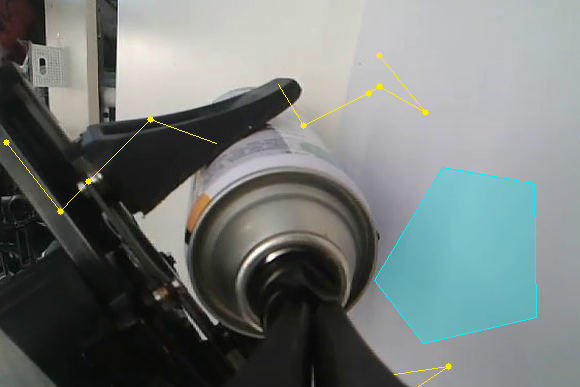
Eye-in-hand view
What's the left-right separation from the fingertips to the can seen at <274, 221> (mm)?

Left 10 millimeters

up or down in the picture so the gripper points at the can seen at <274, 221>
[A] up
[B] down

A

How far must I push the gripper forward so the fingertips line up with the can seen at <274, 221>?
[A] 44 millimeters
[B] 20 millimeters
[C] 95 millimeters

A

